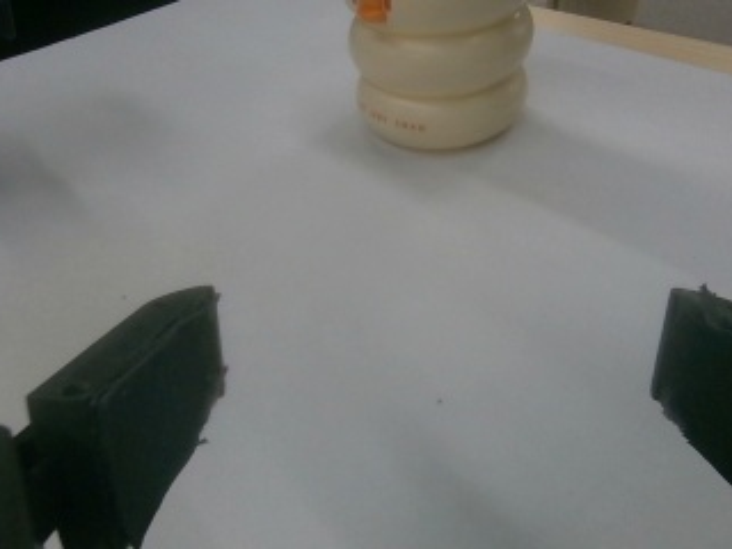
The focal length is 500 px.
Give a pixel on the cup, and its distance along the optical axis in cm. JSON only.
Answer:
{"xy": [440, 72], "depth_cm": 25.1}

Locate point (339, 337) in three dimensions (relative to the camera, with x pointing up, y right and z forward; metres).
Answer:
(-0.026, -0.010, 0.203)

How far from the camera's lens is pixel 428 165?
0.283 m

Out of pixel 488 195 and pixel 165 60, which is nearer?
pixel 488 195

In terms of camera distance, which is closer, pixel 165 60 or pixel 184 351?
pixel 184 351

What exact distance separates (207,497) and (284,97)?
284 mm

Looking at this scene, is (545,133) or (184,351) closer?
(184,351)

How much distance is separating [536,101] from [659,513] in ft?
0.850

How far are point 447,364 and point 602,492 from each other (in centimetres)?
6.6

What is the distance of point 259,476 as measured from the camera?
0.166 meters

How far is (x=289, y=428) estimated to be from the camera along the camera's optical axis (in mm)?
176

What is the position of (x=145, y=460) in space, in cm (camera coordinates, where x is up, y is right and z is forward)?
(-2.5, -3.0, 6.8)

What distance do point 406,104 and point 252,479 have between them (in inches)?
7.97

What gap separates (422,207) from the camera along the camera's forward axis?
0.257 m

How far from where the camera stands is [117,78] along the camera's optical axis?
0.422 m

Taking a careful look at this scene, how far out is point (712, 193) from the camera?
24.0cm

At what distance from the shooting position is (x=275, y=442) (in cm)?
17.4

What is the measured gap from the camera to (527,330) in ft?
0.638
